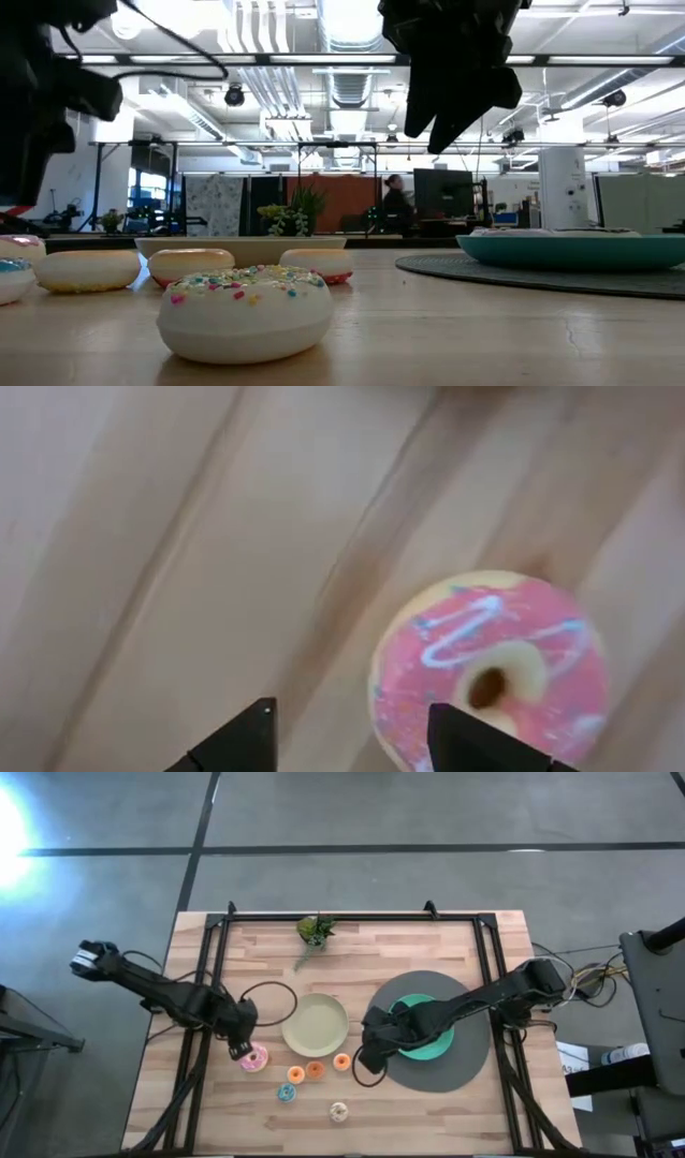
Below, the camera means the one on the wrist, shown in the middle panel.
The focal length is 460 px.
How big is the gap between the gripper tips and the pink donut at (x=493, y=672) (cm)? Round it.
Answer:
approx 7 centimetres
